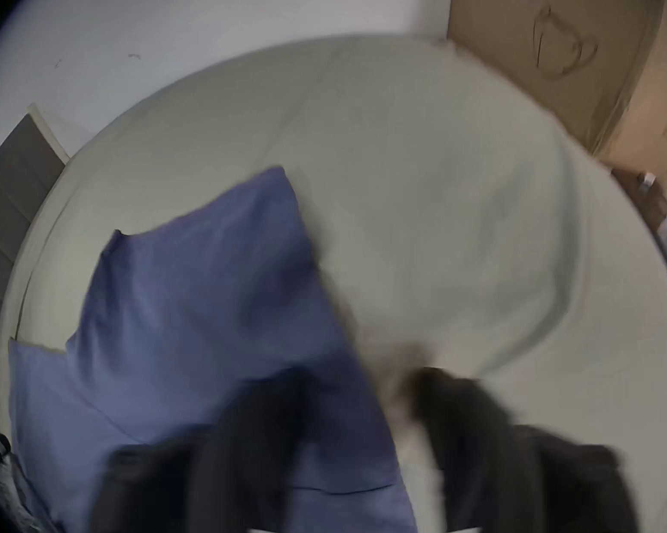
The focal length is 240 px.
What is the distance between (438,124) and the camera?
19.5 centimetres

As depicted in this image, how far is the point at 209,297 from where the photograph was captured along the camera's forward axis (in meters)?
0.13

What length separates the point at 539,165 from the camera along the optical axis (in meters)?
0.16

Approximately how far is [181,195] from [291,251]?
0.14 m

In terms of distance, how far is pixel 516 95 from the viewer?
24.0 centimetres

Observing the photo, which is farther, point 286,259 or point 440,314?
point 286,259

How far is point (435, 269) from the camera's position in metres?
0.13

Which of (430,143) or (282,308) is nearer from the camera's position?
(282,308)

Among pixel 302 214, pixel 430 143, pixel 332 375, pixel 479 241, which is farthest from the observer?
pixel 430 143

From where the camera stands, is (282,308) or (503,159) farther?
(503,159)

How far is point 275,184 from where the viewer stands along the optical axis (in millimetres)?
166

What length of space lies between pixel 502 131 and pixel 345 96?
0.18 meters

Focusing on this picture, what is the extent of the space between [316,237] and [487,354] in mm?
118

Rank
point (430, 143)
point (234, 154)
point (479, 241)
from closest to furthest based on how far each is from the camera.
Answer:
1. point (479, 241)
2. point (430, 143)
3. point (234, 154)

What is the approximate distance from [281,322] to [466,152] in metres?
0.19

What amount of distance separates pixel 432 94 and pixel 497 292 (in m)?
0.25

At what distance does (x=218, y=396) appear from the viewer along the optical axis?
0.341ft

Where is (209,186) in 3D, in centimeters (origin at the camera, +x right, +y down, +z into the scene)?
(-10.8, -6.9, 18.9)

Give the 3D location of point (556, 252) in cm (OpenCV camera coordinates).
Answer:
(15.4, -1.1, 12.1)

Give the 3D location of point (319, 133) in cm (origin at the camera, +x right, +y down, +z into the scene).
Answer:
(-1.6, -12.1, 20.2)

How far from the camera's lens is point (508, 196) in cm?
14.6

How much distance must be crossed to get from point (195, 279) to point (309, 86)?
0.28 metres

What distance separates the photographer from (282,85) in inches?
11.04
